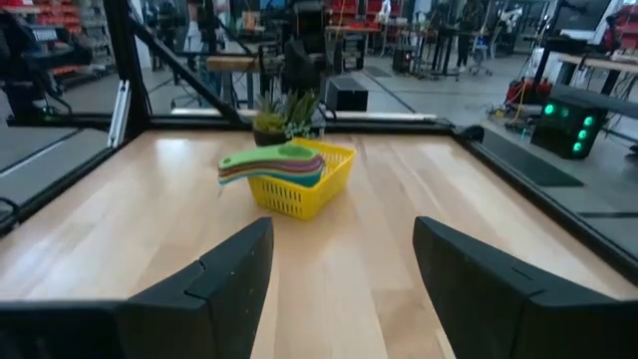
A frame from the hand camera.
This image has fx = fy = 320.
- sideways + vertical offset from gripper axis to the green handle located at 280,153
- 2.5in to the left; 2.8in down
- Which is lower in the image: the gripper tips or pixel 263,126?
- the gripper tips
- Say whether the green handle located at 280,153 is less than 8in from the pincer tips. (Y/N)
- N
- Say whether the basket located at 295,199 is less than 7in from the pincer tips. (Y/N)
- N
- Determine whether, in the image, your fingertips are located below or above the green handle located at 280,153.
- below
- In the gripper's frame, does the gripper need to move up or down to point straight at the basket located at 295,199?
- down
